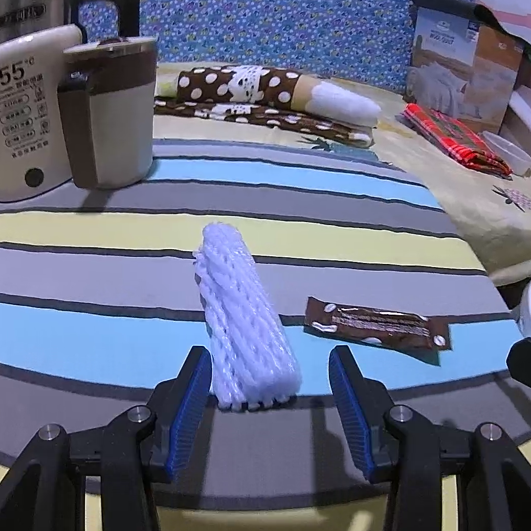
[INFO] the brown snack wrapper at column 402, row 332 grasp width: 2.2 centimetres
[INFO] more distant of the brown snack wrapper at column 402, row 332 / the box at column 465, row 64: the box
